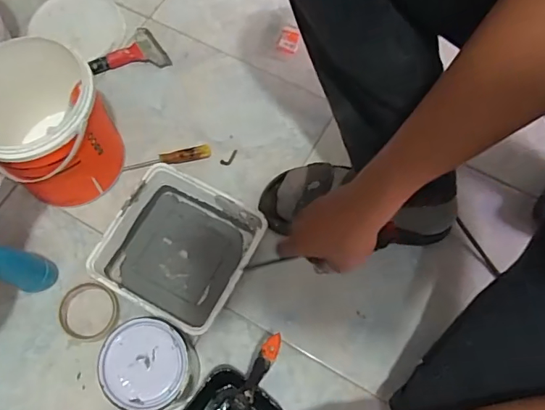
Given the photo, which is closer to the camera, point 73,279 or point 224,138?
point 73,279

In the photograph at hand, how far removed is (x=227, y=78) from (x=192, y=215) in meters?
0.262

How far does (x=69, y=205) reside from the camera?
2.388 feet

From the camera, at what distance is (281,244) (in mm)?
583

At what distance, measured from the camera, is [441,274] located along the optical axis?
0.708 meters

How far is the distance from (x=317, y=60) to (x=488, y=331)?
34.1cm

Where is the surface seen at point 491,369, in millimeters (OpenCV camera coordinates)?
(214, 164, 492)

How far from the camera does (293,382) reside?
2.178 feet

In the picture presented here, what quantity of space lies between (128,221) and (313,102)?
372 millimetres

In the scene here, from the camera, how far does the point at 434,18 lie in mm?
484

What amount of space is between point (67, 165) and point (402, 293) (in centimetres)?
51.2

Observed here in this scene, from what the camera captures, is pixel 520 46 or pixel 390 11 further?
pixel 390 11

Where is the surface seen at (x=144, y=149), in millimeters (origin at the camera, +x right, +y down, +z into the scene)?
(-216, -93, 787)

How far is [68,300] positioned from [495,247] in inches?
25.48

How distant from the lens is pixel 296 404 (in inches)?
25.64

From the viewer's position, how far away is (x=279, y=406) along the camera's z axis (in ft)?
2.124

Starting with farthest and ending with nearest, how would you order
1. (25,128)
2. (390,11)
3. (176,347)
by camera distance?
1. (25,128)
2. (176,347)
3. (390,11)

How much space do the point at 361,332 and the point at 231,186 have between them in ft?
0.976

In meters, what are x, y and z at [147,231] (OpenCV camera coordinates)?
(-0.196, 0.041, 0.727)

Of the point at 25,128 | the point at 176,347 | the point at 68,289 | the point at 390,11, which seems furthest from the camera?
the point at 25,128

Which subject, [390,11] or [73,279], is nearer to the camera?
[390,11]

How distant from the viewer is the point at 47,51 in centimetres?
65.5

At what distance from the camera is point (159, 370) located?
53.7 centimetres
